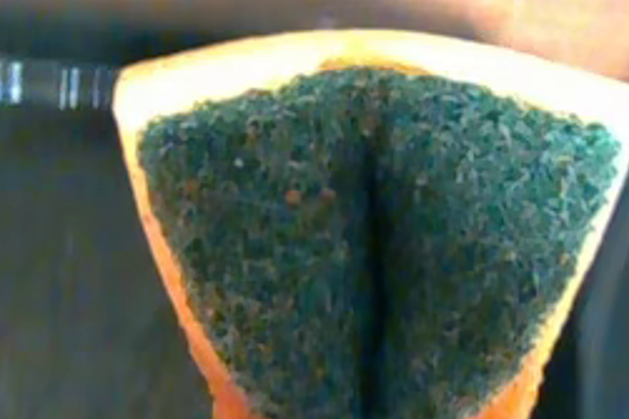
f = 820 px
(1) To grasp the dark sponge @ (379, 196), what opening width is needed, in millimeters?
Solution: approximately 44 millimeters
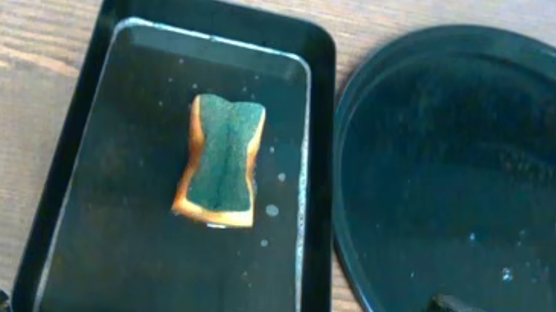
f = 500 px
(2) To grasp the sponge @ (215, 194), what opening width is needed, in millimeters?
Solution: approximately 46 millimeters
